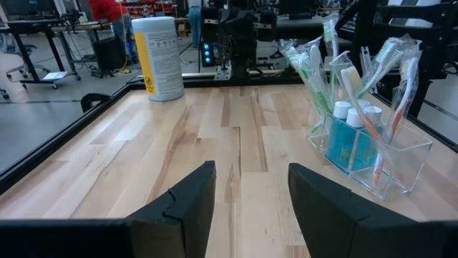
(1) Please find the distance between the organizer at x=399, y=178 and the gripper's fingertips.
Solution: 30.6 cm
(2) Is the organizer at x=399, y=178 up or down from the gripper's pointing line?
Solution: down
